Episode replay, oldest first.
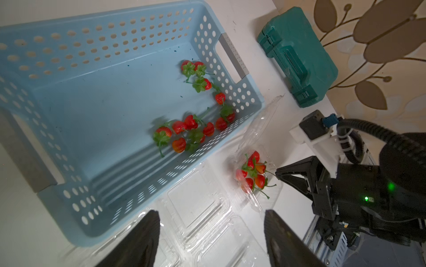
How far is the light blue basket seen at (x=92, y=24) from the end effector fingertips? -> Around 24.6 cm to the light blue basket seen at (x=92, y=24).
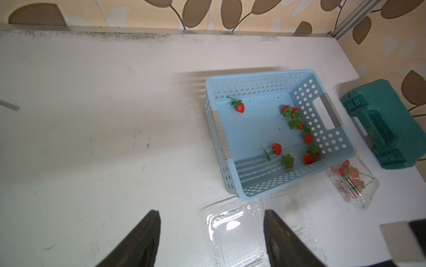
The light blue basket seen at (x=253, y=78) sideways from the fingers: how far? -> I'd say 8.8 cm right.
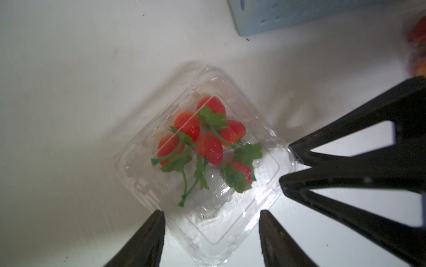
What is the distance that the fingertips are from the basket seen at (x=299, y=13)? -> About 18.2 cm from the basket seen at (x=299, y=13).
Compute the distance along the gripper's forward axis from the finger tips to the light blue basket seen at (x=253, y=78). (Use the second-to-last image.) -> Estimated 27.3 cm.
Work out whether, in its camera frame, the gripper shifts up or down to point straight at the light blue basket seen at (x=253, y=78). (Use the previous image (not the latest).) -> The answer is up.
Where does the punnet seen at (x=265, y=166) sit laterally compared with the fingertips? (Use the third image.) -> 5.0 cm right.
